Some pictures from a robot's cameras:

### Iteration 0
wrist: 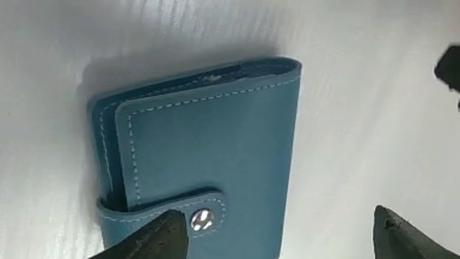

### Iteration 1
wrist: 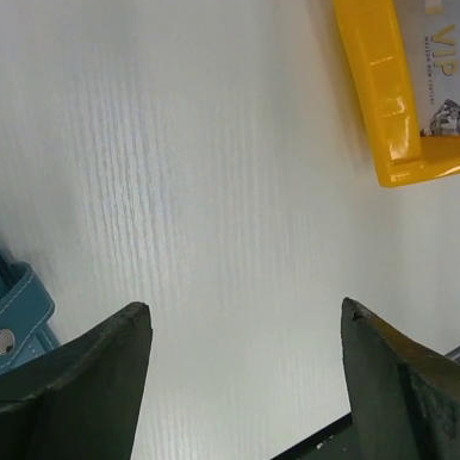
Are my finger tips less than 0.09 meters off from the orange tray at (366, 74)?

no

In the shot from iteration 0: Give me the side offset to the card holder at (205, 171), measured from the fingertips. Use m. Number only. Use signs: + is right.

-0.027

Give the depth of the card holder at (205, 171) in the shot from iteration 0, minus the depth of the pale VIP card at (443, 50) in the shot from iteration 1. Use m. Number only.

-0.085

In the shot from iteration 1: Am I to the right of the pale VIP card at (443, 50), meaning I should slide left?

no

